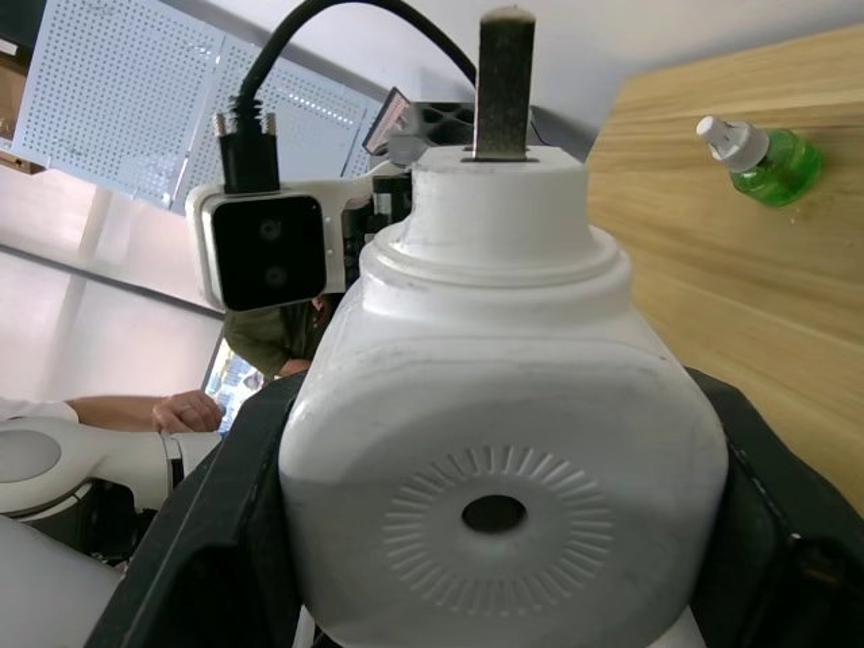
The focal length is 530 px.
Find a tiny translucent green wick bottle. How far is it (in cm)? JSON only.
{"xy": [775, 165], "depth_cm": 33.1}
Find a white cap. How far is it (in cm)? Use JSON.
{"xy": [739, 145], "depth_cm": 32.8}
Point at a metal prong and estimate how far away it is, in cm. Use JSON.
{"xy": [505, 27], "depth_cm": 6.4}
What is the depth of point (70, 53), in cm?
111.9
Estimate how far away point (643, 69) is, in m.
0.592
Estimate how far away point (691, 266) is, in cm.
39.4
